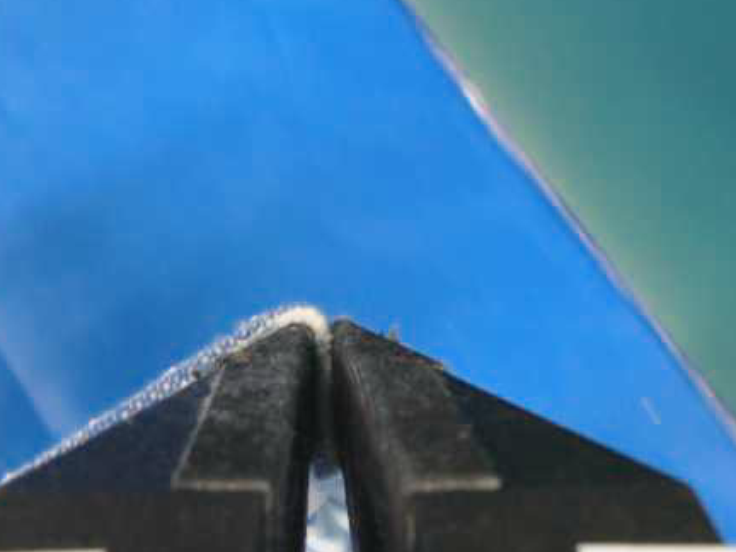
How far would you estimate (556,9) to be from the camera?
359 millimetres

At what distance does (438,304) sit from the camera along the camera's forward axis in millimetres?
324

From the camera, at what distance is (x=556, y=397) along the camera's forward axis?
0.318m

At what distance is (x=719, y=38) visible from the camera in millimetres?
362

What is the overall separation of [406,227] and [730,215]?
0.323 ft

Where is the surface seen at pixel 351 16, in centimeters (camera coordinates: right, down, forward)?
(-0.5, -8.2, 35.1)

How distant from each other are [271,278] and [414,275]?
4.2 centimetres

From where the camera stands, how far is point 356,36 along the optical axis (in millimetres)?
349

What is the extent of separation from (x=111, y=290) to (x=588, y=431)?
0.141 m

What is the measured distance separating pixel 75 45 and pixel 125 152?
4.0 centimetres

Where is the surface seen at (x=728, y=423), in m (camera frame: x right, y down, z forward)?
(0.102, 0.042, 0.320)

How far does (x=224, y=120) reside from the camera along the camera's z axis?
13.20 inches

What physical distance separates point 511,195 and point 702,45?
0.083 metres

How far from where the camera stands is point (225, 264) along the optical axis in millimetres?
320

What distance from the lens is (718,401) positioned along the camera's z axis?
32.1 cm

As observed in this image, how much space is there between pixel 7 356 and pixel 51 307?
1.9 centimetres

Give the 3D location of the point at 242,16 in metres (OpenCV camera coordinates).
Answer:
(-0.039, -0.081, 0.347)

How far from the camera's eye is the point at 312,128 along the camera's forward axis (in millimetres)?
337
